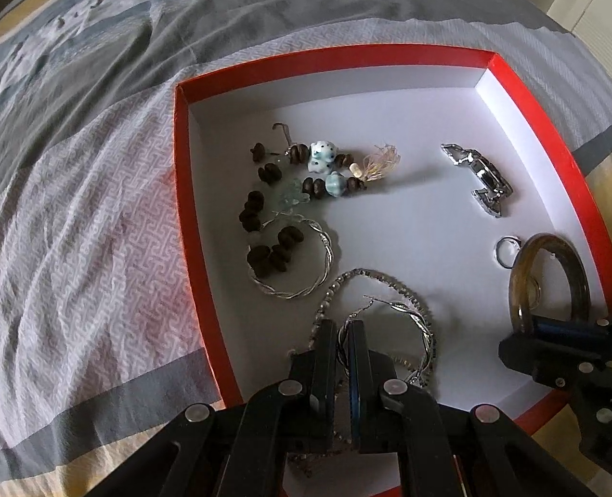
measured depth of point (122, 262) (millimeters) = 130
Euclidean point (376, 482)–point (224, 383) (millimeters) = 84
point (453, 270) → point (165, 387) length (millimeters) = 146
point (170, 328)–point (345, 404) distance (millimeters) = 84
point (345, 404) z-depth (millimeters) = 114
